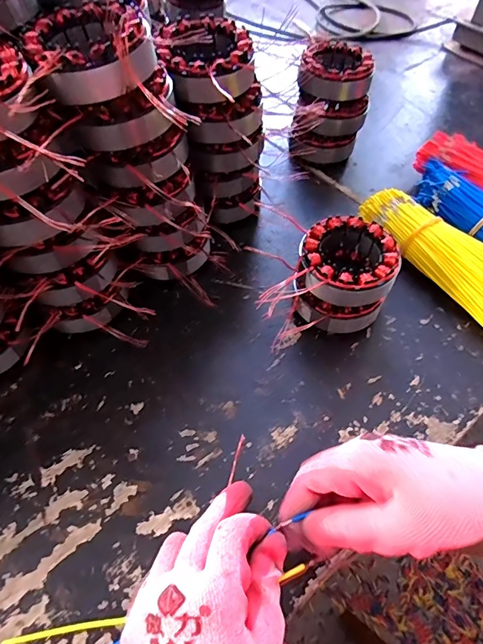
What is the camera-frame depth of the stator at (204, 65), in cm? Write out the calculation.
Edge pixels: (155, 50), (253, 50)
Physical span across the line of sight ~ 8.6 cm
Span in the image = 253 - 155 = 98 px
Focal length ~ 430 px
Depth = focal length * physical span / span in the image = 430 * 8.6 / 98 = 37.7 cm
